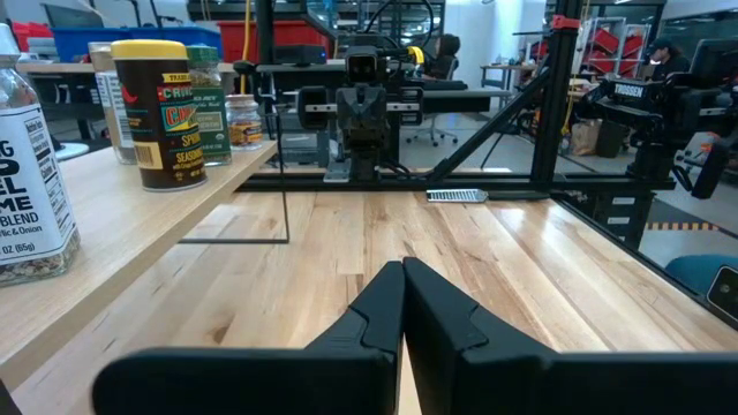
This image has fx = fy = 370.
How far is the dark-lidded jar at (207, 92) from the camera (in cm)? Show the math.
Actual size ≈ 10.9 cm
Edge pixels: (202, 47), (217, 163)
Size in the image = √((217 − 202)² + (163 − 47)²) = 117 px
Depth = focal length × actual size / size in the image = 370 × 10.9 / 117 = 34.5 cm
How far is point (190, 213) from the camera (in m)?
0.258
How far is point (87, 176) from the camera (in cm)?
34.3
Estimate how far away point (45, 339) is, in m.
0.141
